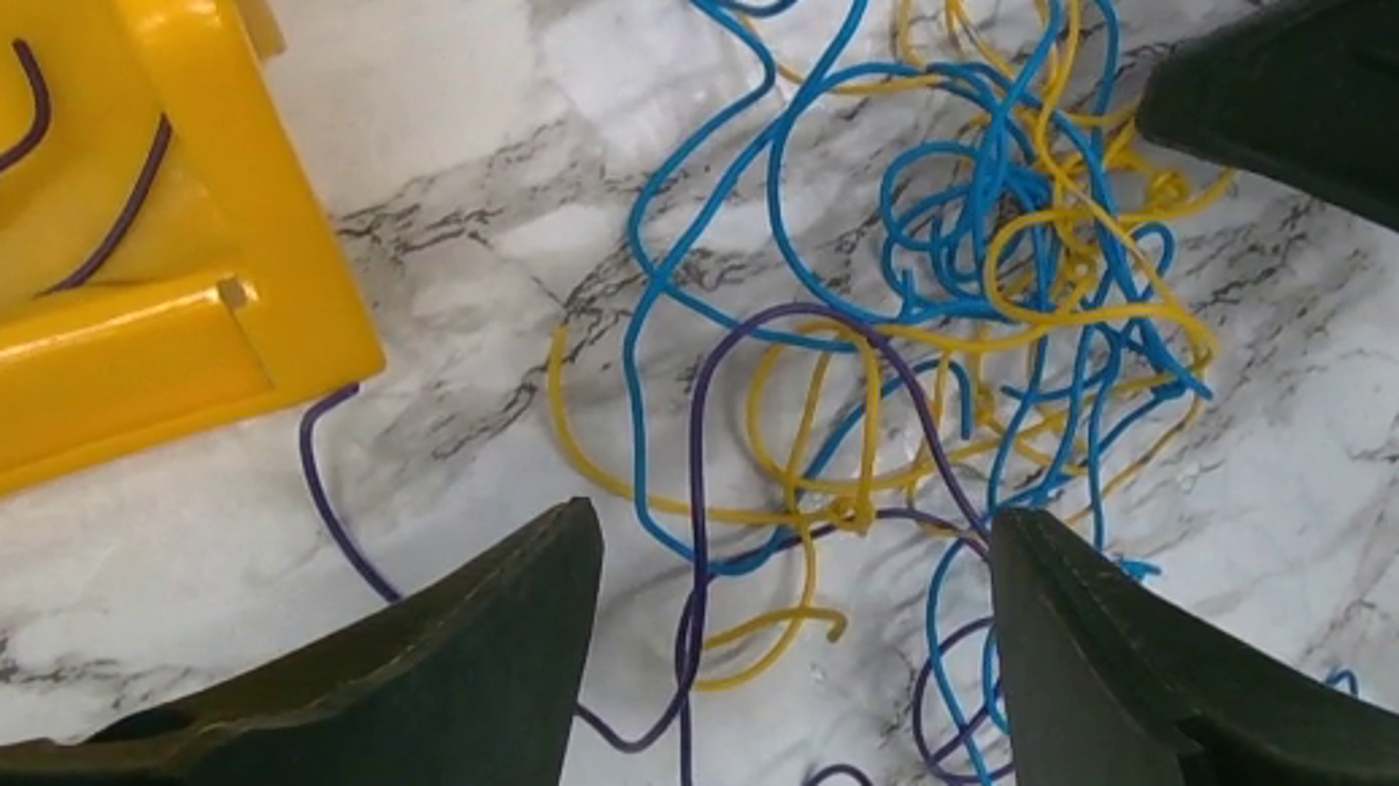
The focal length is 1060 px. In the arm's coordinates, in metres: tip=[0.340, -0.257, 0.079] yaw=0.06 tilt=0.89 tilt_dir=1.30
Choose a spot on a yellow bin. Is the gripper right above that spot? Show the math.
Yellow bin: pixel (139, 198)
Spot straight below the gripper: (701, 486)
Gap right in the image: about -0.091 m
Gap up in the image: about 0.051 m
Image right, in the arm's axes = (cos(yaw), sin(yaw)) = (cos(0.06), sin(0.06)) = (0.998, 0.060)
Image up, in the arm's axes = (-sin(yaw), cos(yaw)) = (-0.060, 0.998)
Move = gap right * image right + gap up * image up = -0.091 * (0.998, 0.060) + 0.051 * (-0.060, 0.998) = (-0.094, 0.045) m
New position = tip + move = (0.340, -0.257) + (-0.094, 0.045) = (0.246, -0.212) m
Length of the move = sqrt((-0.094)^2 + 0.045^2) = 0.104 m
Lined up (within 0.02 m)? 0.104 >= 0.02, so no
